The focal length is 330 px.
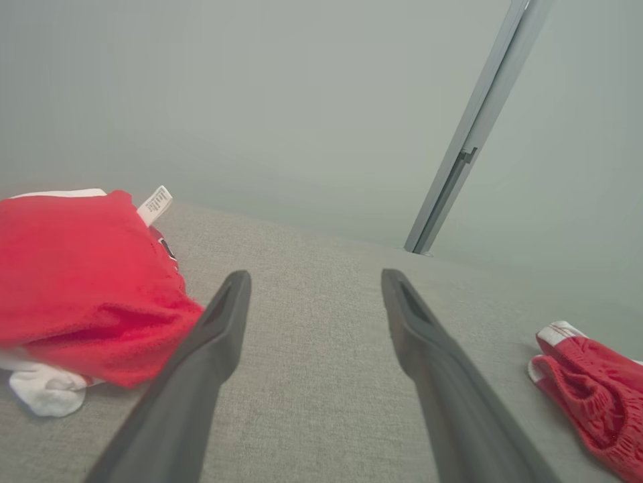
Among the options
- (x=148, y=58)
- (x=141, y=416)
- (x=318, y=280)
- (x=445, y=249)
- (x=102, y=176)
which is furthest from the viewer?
(x=445, y=249)

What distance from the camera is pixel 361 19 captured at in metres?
0.570

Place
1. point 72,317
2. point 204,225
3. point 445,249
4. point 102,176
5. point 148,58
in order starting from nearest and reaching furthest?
1. point 72,317
2. point 204,225
3. point 148,58
4. point 102,176
5. point 445,249

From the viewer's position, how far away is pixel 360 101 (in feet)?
2.067

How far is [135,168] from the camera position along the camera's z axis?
0.659 metres

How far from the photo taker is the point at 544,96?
64.6 centimetres

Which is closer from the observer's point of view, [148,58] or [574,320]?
[574,320]

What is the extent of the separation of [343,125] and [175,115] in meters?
0.319

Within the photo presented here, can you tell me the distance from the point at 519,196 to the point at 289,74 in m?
0.560

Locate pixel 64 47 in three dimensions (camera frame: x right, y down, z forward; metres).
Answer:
(-0.440, -0.334, 0.555)

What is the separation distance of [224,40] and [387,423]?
2.047 ft

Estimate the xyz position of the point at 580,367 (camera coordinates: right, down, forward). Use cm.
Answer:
(21.5, 10.5, 26.0)

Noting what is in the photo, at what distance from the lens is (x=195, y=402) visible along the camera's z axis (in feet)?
0.220

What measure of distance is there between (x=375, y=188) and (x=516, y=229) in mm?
364

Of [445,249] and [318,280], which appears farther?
[445,249]

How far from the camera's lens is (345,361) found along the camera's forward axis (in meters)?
0.243

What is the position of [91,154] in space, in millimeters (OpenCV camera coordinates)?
(-451, -171, 642)

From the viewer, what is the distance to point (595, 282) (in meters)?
0.848

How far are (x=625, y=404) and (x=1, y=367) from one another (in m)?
0.394

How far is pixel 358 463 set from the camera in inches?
7.26

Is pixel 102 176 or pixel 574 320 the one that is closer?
pixel 574 320

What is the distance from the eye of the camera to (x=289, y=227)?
0.439 m

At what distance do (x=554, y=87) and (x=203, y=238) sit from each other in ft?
2.349
